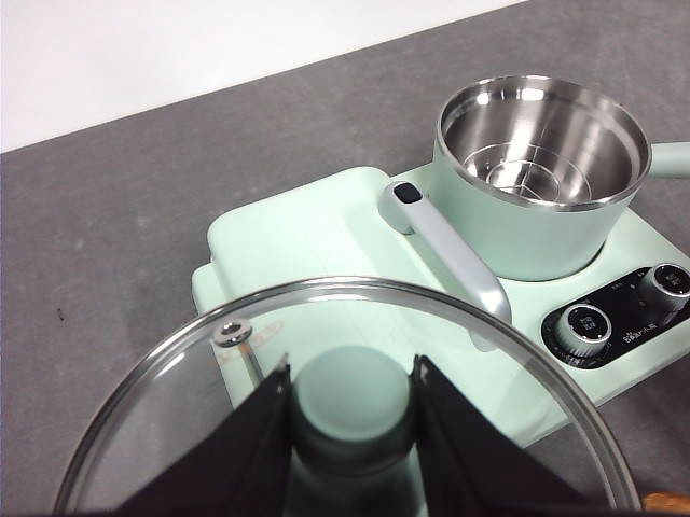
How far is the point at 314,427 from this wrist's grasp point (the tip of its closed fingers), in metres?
0.022

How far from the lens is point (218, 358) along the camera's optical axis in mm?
181

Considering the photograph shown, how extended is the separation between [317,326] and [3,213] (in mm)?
505

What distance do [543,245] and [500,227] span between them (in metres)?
0.033

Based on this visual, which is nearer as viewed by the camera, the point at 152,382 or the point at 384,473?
the point at 384,473

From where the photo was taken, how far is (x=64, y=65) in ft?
1.852

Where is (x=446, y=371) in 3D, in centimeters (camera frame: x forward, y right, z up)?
(29.3, 5.6, -6.7)

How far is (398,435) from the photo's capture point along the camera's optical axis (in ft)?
0.343

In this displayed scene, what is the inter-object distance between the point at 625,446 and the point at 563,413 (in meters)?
0.255

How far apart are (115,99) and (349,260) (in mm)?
436

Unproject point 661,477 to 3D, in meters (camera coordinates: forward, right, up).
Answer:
(0.350, 0.220, -0.156)

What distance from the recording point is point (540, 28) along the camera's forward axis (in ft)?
2.489

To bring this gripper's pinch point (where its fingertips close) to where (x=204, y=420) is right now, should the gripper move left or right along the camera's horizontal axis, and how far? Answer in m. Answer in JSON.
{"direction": "left", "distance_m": 0.052}

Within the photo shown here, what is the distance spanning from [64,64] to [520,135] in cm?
50.9

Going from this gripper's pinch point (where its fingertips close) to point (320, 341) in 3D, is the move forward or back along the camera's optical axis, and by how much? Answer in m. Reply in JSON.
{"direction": "forward", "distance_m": 0.071}

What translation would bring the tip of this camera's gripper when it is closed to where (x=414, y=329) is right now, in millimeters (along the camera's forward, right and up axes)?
(76, 24, 1)

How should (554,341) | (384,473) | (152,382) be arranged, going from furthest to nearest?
(554,341)
(152,382)
(384,473)

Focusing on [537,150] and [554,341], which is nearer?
[554,341]

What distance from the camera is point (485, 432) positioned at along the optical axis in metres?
0.085

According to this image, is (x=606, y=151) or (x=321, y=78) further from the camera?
(x=321, y=78)

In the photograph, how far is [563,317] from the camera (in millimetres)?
352

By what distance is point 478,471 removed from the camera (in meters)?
0.074

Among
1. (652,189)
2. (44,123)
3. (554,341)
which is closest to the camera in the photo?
(554,341)

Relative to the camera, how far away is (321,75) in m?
0.688

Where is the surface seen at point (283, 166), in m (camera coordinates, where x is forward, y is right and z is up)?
(0.571, -0.082, 0.108)

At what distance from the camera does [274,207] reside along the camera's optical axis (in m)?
0.411

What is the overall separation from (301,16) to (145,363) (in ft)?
1.989
